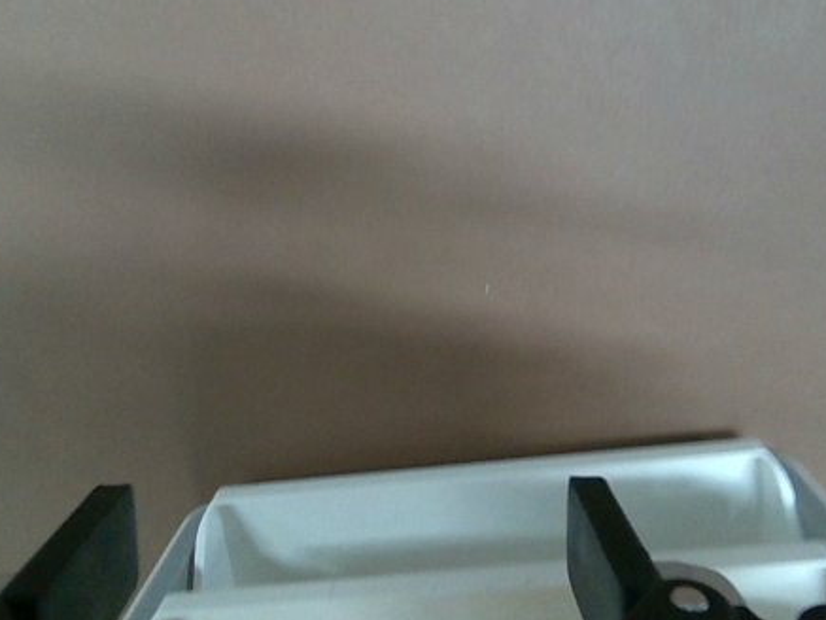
Seen from the hand camera, aiming at the drawer located at [490, 515] calls for a shift down.
The approach depth from the fingertips to the drawer located at [490, 515] is about 15.8 cm.
With respect to the fingers, the drawer located at [490, 515] is located on the right.
